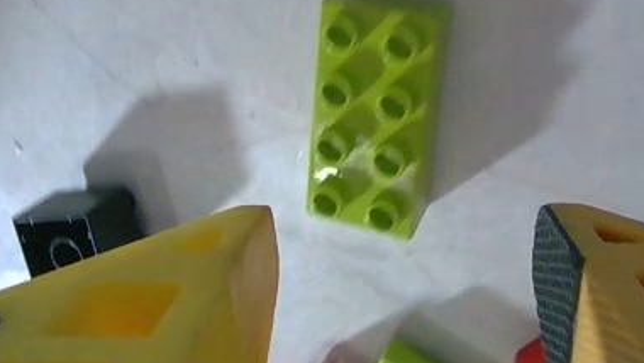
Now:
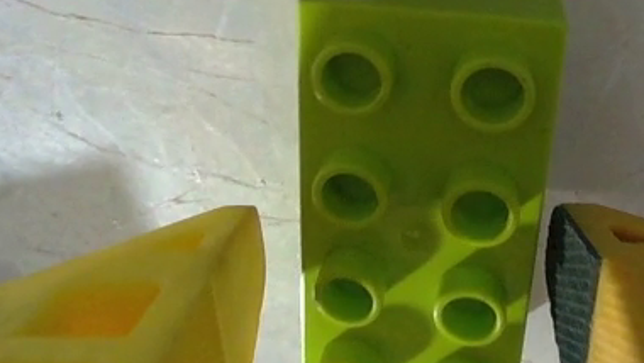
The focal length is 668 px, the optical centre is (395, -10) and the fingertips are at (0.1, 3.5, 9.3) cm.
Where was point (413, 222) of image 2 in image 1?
[362, 114]
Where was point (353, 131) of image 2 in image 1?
[337, 64]
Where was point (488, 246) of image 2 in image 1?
[397, 129]
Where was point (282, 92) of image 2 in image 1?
[311, 55]
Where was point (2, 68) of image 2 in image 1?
[170, 32]
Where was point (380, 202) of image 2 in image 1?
[345, 99]
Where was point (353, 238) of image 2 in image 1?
[333, 120]
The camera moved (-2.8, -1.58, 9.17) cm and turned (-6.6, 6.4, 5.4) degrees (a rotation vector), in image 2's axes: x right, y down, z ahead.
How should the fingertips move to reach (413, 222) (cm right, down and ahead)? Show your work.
In image 1: (362, 114)
Lens distortion: small
Without the rotation = (362, 114) rotated by (6.6, -6.4, -5.4) degrees = (296, 43)
Parallax in y = 43 − 222 = -179 px
Pixels from centre = 43 − (-10) = 53 px
Depth = (focal length × move down − pixels from centre × move ahead) ÷ parallax = (668 × (-1.58) − 53 × 9.17) ÷ (-179) = (-1055.44 − 486.01) ÷ (-179) = -1541.45 ÷ (-179) = 8.6 cm
Right of the camera = (x − centre x) × depth ÷ focal length = (413 − 395) × 8.6 ÷ 668 = 0.2 cm
Down from the camera = (y − centre y) × depth ÷ focal length = (222 − (-10)) × 8.6 ÷ 668 = 3.0 cm
Offset = (right, down, depth) − fingertips = (0.2, 3.0, 8.6) − (0.1, 3.5, 9.3) = (0.1, -0.5, -0.7) cm
Would the fingertips close on that exact spot? yes
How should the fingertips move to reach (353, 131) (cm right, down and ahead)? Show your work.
In image 1: (337, 64)
Lens distortion: small
Without the rotation = (337, 64) rotated by (6.6, -6.4, -5.4) degrees = (265, -4)
Parallax in y = -4 − 131 = -135 px
Pixels from centre = -4 − (-10) = 6 px
Depth = (focal length × move down − pixels from centre × move ahead) ÷ parallax = (668 × (-1.58) − 6 × 9.17) ÷ (-135) = (-1055.44 − 55.02) ÷ (-135) = -1110.46 ÷ (-135) = 8.2 cm
Right of the camera = (x − centre x) × depth ÷ focal length = (353 − 395) × 8.2 ÷ 668 = -0.5 cm
Down from the camera = (y − centre y) × depth ÷ focal length = (131 − (-10)) × 8.2 ÷ 668 = 1.7 cm
Offset = (right, down, depth) − fingertips = (-0.5, 1.7, 8.2) − (0.1, 3.5, 9.3) = (-0.6, -1.8, -1.1) cm
Would the fingertips close on that exact spot? no
